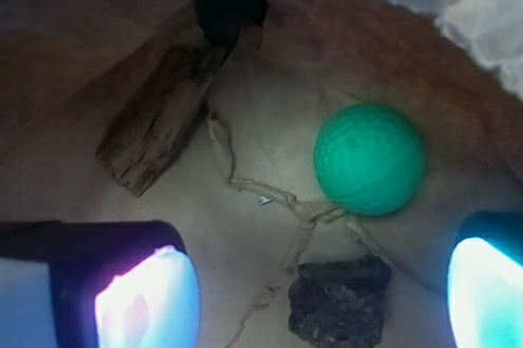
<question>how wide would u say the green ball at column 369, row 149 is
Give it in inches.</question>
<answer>Approximately 1.6 inches.</answer>
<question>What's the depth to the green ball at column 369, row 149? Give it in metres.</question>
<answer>Approximately 0.118 metres.</answer>
